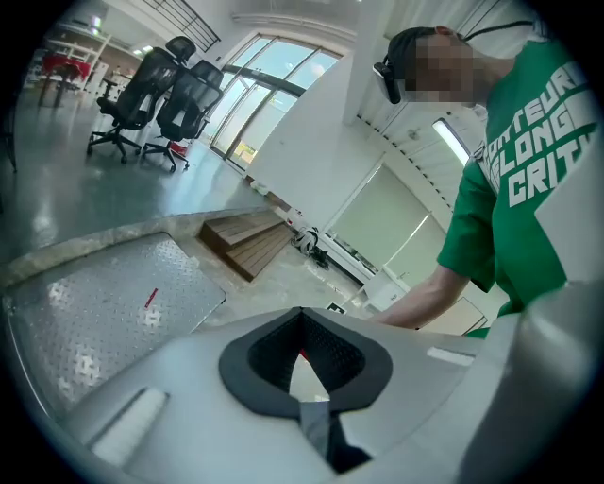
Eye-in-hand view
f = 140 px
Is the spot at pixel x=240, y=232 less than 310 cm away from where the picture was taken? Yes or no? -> Yes
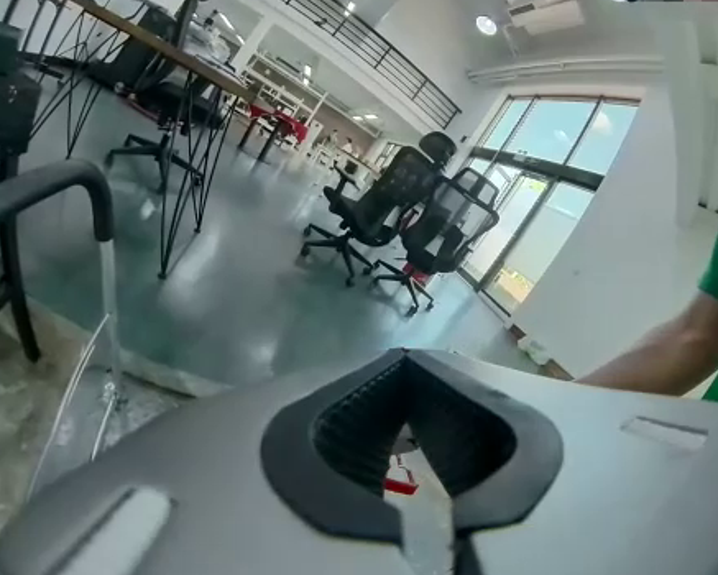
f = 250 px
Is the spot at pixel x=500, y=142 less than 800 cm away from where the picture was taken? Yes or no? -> Yes
